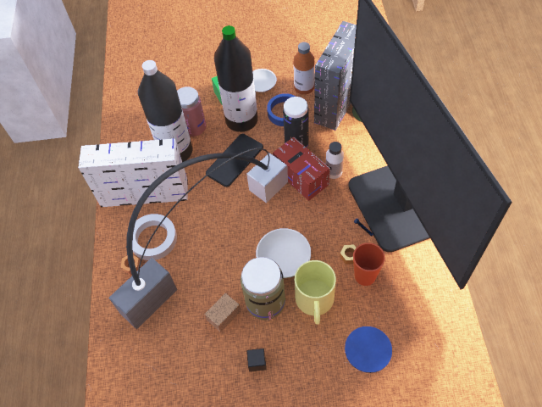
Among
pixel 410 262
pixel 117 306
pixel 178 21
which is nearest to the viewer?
pixel 117 306

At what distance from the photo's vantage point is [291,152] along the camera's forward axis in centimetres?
144.5

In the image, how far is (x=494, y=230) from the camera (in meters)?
1.005

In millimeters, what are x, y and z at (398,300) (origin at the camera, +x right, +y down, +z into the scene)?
(281, 214, 1311)

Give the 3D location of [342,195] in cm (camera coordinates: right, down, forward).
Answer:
(17.6, -2.0, 146.0)

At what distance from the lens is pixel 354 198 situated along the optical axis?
144.9 cm

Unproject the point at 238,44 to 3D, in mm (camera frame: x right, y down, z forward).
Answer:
(-75, -363, 1362)

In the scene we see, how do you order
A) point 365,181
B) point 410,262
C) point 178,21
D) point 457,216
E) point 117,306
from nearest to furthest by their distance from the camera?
point 457,216 < point 117,306 < point 410,262 < point 365,181 < point 178,21

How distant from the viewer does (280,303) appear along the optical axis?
4.143 ft

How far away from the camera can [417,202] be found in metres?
1.283

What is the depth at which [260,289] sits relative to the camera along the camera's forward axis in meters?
1.184

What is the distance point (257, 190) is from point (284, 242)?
0.482 feet

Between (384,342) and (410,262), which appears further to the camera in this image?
(410,262)

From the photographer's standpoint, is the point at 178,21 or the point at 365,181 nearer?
the point at 365,181

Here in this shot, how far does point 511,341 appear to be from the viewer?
6.663ft

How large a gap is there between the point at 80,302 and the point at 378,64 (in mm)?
1476

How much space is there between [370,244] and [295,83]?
0.557 m

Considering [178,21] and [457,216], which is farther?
[178,21]

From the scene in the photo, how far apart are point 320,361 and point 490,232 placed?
45.6cm

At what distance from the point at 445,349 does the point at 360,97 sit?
1.970 feet

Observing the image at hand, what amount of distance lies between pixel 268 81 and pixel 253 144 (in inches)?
8.79

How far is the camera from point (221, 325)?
1.271 m

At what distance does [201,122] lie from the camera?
1549 mm
